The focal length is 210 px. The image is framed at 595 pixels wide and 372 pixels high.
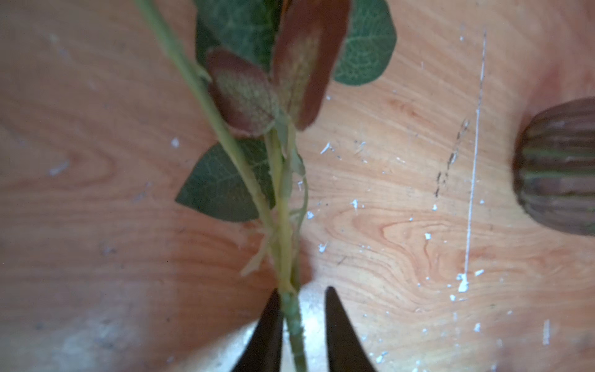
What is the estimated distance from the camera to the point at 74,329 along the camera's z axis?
0.227 ft

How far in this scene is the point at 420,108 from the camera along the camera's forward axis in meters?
0.13

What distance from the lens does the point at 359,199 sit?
0.373 ft

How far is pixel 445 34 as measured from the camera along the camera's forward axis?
0.14 metres

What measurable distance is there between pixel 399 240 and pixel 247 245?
92 mm

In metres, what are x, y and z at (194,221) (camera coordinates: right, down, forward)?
(-0.043, 0.016, 0.082)

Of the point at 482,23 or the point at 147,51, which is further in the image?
the point at 482,23

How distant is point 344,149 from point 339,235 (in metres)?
0.04

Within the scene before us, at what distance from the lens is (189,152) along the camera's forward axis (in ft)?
0.26

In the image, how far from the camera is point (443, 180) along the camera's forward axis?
0.465ft

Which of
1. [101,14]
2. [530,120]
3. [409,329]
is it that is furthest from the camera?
[530,120]

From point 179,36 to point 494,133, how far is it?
8.44 inches

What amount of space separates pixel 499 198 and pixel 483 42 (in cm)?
11.4

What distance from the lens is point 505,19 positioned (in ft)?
0.53

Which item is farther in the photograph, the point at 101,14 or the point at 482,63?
the point at 482,63

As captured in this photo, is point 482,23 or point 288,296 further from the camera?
point 482,23

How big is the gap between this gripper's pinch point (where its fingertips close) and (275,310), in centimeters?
1.9

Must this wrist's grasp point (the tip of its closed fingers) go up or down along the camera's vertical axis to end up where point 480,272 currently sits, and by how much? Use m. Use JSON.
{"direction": "down", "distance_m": 0.019}

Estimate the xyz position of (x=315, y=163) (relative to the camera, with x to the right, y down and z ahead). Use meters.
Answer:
(0.007, -0.007, 0.102)

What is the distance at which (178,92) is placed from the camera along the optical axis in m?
0.08

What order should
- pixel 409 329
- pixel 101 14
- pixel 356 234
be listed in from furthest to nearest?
pixel 409 329 → pixel 356 234 → pixel 101 14

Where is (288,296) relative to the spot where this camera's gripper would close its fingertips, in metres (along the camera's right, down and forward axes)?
(-0.005, -0.005, -0.007)

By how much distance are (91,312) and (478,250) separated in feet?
0.75

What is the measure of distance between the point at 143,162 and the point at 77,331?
2.23 inches

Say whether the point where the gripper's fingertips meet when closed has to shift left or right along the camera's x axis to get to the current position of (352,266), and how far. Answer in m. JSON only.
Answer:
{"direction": "right", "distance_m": 0.028}

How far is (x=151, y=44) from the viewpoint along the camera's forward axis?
7.3 centimetres

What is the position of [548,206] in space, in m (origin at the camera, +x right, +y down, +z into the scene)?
(0.195, 0.021, 0.164)
